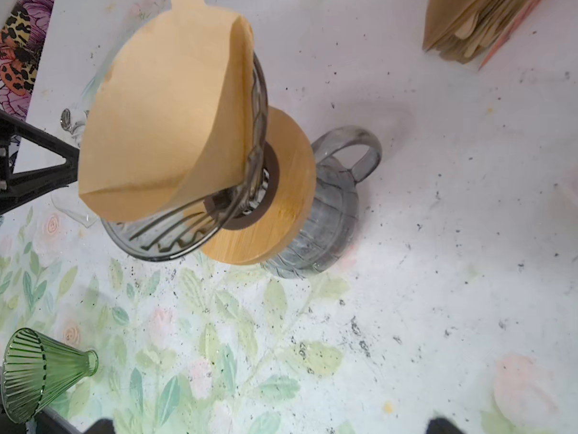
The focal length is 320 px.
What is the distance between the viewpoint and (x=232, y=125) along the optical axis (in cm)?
13.2

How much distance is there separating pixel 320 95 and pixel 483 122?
14.4 centimetres

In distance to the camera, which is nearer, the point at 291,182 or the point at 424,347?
the point at 291,182

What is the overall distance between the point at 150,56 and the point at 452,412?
282 mm

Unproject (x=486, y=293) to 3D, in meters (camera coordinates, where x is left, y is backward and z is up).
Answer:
(-0.140, -0.235, -0.053)

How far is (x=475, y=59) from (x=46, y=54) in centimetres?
72.2

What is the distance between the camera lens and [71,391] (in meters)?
0.402

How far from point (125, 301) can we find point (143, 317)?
40 mm

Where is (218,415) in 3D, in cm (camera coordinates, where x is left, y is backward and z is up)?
(7.1, -30.1, -18.6)

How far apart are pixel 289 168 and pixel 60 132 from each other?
534mm

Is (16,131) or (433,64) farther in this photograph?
(433,64)

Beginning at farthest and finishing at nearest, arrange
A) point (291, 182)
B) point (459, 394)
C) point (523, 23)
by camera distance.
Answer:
1. point (523, 23)
2. point (459, 394)
3. point (291, 182)

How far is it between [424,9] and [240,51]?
24.4 centimetres

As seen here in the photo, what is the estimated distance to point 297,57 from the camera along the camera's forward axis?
13.98 inches

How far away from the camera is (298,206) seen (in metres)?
0.190

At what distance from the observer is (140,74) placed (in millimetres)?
167

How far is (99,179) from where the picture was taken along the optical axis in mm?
172

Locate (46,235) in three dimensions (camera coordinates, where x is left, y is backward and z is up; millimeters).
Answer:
(397, -501, -30)

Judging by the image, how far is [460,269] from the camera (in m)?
0.245

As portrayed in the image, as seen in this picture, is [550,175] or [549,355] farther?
[550,175]

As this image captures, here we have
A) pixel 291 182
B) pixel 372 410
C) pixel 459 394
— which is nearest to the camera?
pixel 291 182

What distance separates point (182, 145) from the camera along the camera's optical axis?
7.58 inches

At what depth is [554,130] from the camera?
24.2 cm
